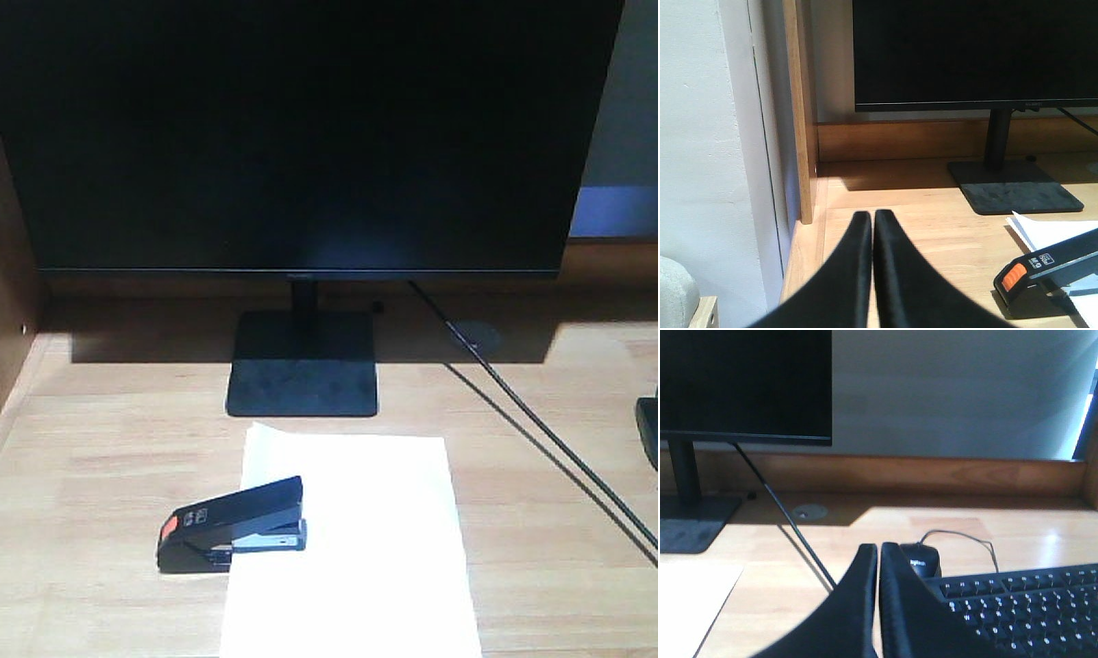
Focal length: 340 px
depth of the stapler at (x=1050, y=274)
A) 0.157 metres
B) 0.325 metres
B
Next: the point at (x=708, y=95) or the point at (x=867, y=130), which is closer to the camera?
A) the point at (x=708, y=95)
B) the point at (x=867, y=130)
A
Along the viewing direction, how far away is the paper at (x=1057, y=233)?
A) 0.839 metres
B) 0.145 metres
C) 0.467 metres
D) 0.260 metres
C
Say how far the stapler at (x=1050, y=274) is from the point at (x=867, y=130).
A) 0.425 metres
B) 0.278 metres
A
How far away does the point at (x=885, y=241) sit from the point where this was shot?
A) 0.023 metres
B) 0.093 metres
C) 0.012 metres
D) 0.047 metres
B
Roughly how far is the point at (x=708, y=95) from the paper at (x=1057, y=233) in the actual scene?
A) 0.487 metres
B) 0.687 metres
A
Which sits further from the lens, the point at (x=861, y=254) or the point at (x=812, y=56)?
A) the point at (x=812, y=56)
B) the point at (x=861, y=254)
A
